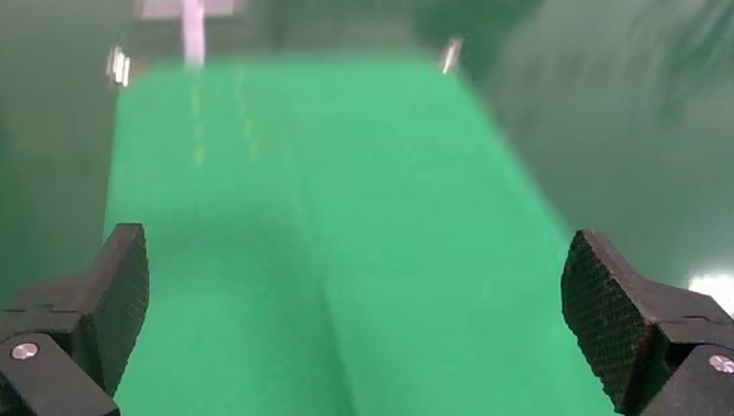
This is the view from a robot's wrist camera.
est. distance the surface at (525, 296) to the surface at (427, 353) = 5.2 inches
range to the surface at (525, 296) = 28.8 inches
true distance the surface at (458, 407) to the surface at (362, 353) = 4.4 inches
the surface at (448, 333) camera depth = 27.6 inches
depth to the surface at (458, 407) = 25.2 inches
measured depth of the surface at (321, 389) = 25.9 inches
